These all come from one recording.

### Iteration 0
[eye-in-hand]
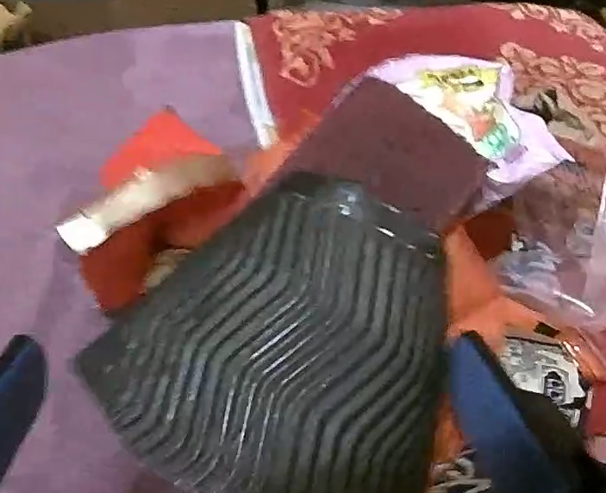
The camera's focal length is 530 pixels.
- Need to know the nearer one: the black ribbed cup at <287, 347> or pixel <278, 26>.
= black ribbed cup at <287, 347>
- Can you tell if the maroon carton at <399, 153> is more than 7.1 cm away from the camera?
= yes

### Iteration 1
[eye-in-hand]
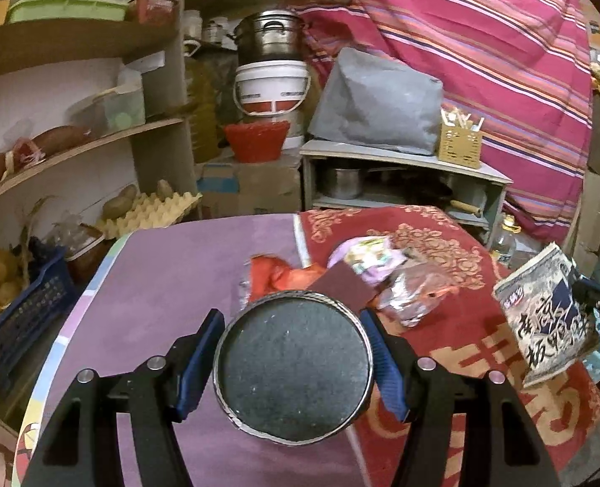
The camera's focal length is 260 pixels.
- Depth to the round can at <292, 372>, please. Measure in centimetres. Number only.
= 8.4
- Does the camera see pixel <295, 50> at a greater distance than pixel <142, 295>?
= yes
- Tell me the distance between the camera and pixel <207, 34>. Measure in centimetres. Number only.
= 81.4
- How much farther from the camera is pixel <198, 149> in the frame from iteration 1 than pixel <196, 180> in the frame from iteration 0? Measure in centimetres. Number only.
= 67.2

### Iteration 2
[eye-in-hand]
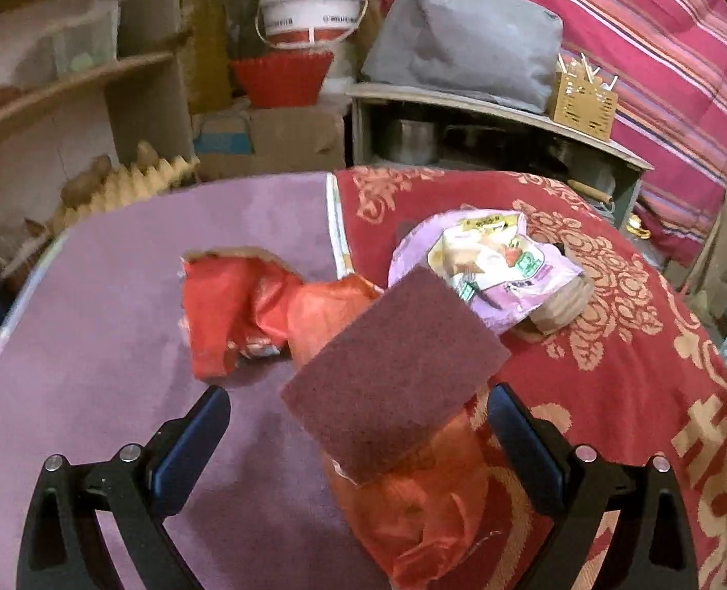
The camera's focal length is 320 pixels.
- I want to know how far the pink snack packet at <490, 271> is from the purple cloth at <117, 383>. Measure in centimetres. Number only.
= 21.1
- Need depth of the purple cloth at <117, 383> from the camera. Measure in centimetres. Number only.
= 14.0

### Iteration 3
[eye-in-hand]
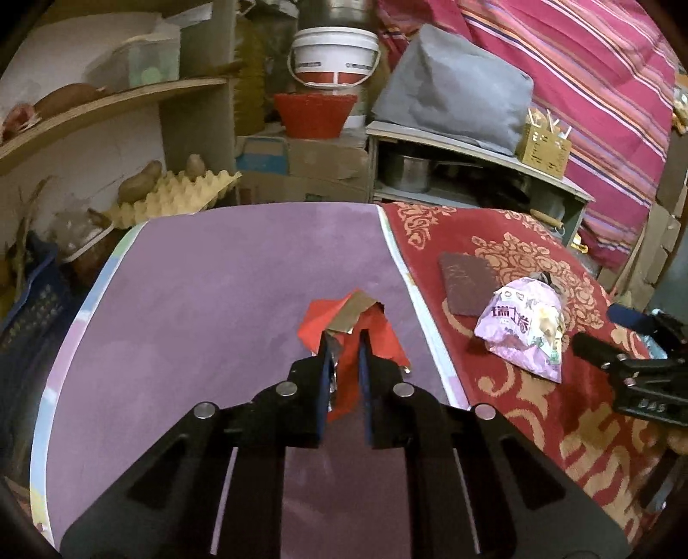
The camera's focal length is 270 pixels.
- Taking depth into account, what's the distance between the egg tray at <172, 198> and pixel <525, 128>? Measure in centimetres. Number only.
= 99.1
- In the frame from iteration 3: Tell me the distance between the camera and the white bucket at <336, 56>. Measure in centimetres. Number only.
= 63.0

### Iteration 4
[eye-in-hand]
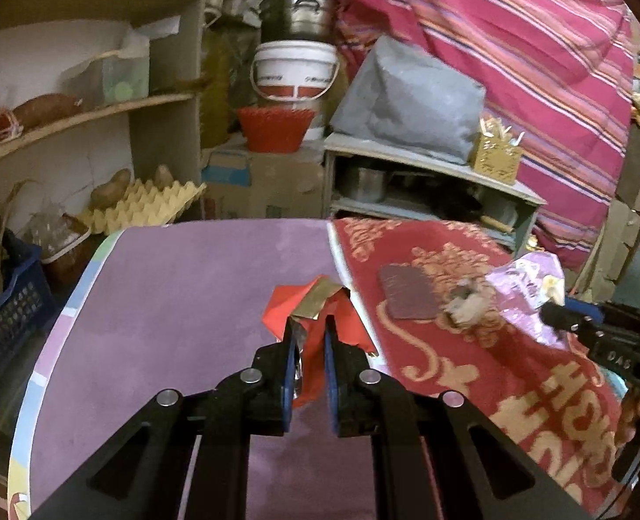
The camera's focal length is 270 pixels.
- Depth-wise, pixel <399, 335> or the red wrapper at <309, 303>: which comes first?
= red wrapper at <309, 303>
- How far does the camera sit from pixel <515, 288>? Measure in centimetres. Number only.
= 18.0
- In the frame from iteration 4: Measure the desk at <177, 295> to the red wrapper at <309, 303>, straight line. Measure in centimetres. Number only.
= 22.2
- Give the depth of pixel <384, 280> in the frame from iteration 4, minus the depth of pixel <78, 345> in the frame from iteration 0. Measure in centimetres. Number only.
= 14.1

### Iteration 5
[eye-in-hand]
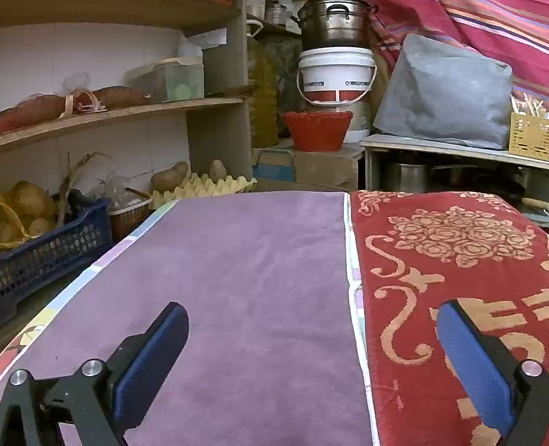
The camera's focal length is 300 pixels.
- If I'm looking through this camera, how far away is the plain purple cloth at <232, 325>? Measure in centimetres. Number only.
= 26.9
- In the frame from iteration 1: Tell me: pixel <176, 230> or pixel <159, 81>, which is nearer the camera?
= pixel <176, 230>
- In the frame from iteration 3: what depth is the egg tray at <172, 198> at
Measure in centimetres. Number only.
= 50.4
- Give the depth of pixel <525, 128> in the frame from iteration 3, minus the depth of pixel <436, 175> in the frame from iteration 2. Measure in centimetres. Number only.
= 24.2
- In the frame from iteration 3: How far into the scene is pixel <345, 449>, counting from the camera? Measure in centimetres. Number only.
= 13.5
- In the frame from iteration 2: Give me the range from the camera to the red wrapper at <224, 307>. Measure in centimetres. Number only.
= 12.5
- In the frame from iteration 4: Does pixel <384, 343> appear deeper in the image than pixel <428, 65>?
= no
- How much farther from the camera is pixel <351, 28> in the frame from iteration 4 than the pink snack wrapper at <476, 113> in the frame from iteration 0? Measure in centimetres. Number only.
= 62.2
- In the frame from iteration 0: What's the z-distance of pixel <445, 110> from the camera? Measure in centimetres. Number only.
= 18.6
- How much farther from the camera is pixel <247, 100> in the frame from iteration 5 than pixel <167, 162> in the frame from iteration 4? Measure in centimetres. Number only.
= 23.7
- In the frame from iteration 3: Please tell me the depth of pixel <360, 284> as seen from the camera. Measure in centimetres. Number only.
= 24.9
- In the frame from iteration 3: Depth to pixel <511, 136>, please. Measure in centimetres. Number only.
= 61.0
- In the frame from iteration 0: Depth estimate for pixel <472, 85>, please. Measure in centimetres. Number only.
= 19.2
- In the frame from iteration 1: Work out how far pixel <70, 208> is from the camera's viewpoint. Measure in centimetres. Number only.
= 52.9
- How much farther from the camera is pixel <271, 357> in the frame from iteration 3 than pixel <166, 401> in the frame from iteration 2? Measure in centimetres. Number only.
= 4.5
